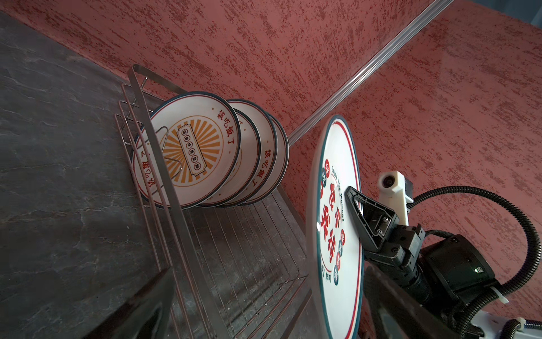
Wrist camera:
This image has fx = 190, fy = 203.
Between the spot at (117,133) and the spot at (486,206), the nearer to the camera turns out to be the spot at (117,133).
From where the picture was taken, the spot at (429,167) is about 640 mm away.
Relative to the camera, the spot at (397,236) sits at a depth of 251 mm.
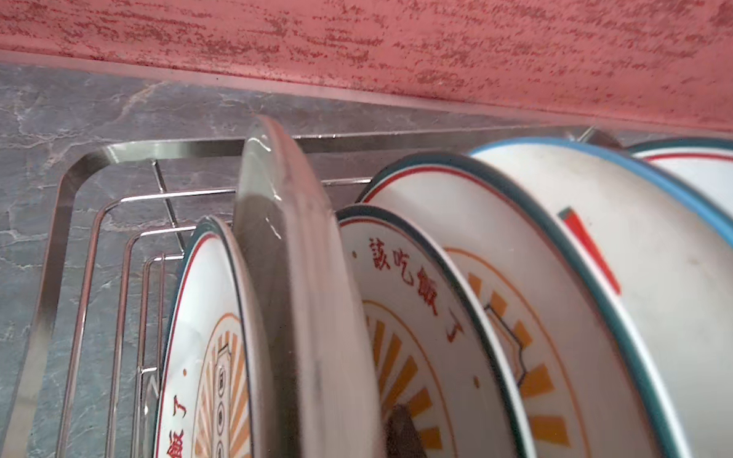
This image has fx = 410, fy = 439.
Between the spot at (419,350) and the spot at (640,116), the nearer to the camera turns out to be the spot at (419,350).
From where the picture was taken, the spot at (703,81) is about 414 mm away.
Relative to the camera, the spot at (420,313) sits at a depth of 152 mm.
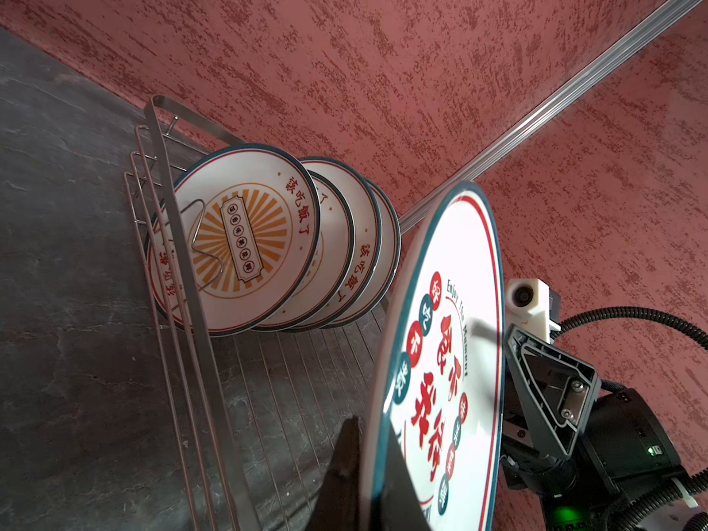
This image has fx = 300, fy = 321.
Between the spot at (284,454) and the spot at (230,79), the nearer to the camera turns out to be the spot at (284,454).
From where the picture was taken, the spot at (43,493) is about 185 mm away.
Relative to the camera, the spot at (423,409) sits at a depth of 131 mm.
